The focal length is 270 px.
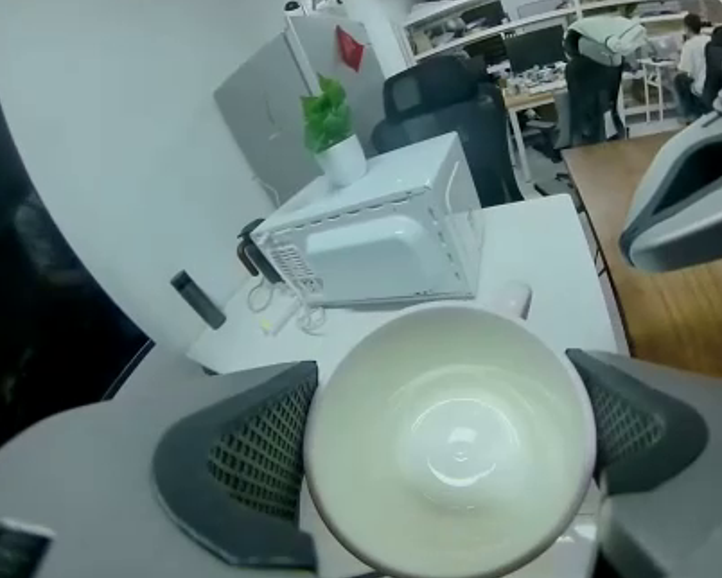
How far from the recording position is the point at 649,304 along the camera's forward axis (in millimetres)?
290

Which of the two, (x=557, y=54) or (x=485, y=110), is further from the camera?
(x=557, y=54)

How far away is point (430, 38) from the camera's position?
94.74 inches

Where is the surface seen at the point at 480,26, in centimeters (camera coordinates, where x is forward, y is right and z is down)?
(202.8, 120.9, -307.0)

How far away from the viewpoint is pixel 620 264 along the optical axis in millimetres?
363

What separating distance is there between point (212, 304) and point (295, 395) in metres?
1.01

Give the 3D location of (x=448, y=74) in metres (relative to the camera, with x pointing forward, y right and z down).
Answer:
(0.713, 0.261, -0.733)

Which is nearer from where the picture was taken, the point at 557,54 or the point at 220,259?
the point at 220,259

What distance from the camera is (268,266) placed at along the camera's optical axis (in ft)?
2.94

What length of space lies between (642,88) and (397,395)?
394.7 centimetres

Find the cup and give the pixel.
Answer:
[449, 440]

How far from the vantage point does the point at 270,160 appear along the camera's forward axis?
1.08m

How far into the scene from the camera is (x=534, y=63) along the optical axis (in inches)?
64.01

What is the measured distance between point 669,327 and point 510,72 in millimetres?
2816

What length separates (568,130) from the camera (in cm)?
108.0

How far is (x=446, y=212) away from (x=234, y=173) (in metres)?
1.04

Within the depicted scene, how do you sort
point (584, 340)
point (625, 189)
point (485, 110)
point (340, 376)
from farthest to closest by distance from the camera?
point (485, 110) → point (625, 189) → point (584, 340) → point (340, 376)

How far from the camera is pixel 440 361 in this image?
100 mm
